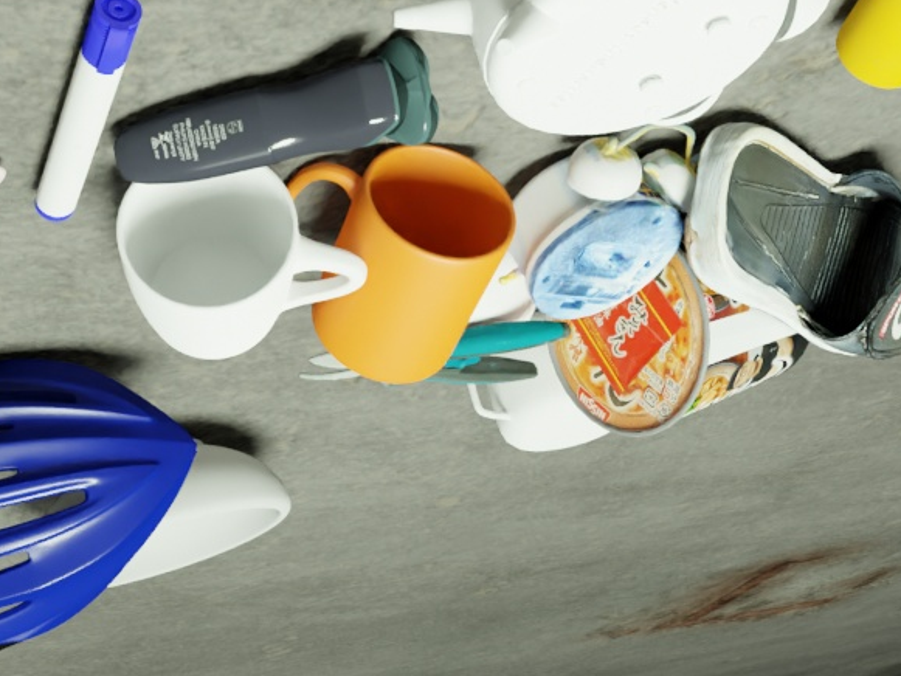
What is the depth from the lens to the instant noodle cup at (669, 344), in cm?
84.0
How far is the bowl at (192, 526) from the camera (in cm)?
95.2
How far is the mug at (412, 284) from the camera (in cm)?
70.9
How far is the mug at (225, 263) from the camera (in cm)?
67.5
